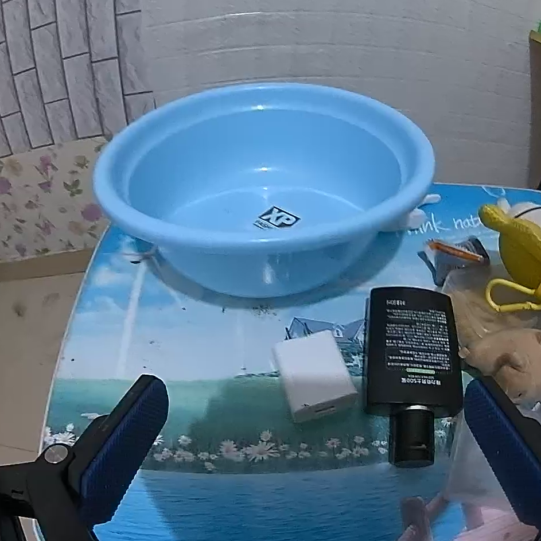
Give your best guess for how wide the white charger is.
From the image, the width of the white charger is estimated at 1.5 in.
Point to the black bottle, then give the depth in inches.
(413, 351), 8.0 in
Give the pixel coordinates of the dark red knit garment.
I can't spot any dark red knit garment.
